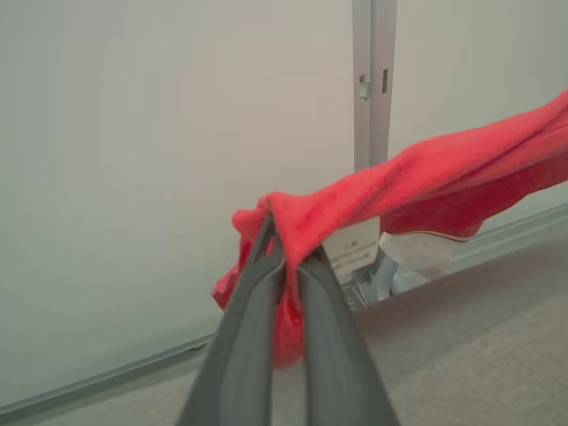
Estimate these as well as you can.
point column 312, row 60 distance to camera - 35 centimeters
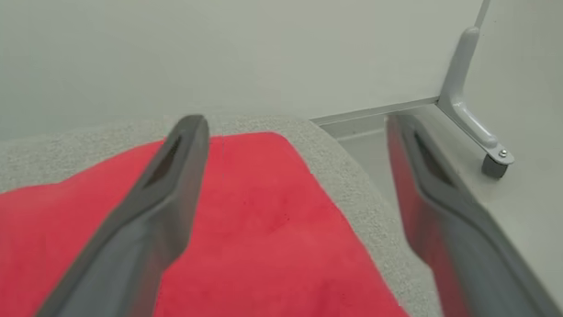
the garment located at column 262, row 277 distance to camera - 21 centimeters
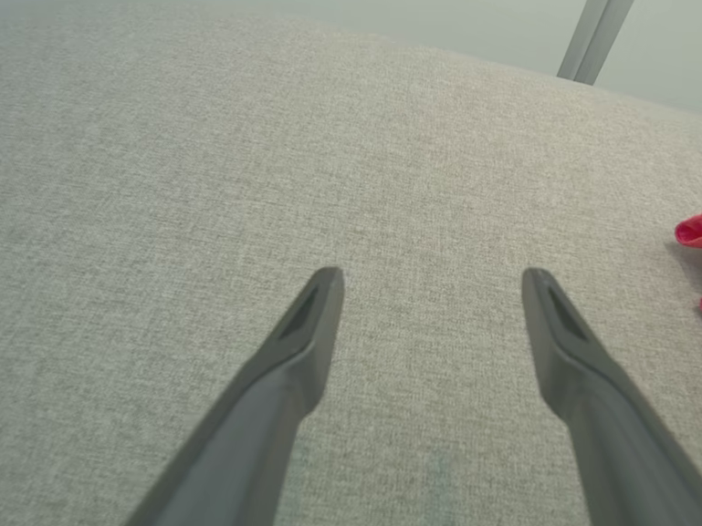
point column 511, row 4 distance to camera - 61 centimeters
